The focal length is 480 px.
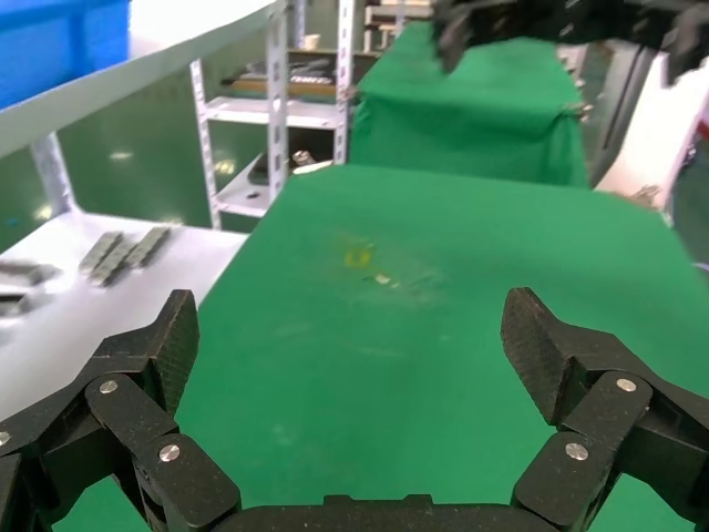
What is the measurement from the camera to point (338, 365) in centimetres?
46.3

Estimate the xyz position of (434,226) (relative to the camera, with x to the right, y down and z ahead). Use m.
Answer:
(0.108, -0.054, 0.675)

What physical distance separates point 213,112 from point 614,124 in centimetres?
116.1

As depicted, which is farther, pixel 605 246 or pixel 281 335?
pixel 605 246

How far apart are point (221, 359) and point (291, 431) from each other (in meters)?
0.108

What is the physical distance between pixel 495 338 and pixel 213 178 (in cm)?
111.3

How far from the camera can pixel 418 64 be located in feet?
4.300

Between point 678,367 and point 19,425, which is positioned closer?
point 19,425

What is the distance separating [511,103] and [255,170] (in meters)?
0.852

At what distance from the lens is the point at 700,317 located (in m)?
0.554

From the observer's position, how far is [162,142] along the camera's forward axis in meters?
2.566

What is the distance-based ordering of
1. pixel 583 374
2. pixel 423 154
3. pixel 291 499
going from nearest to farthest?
1. pixel 583 374
2. pixel 291 499
3. pixel 423 154

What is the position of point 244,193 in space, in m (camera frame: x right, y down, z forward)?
(-0.349, -0.228, 1.498)

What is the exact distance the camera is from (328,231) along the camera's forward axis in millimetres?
652

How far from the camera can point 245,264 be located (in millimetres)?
581

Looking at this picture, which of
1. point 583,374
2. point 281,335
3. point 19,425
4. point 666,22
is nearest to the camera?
point 19,425

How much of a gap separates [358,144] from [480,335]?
0.805 metres

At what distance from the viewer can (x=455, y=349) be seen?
1.620 ft

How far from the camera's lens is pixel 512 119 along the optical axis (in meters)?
1.134

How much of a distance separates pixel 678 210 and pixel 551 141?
1413 mm

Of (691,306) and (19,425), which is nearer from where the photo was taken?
(19,425)

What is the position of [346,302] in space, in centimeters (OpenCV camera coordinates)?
(-1.0, 4.0, 53.9)

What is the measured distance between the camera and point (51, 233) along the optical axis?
2.464 feet
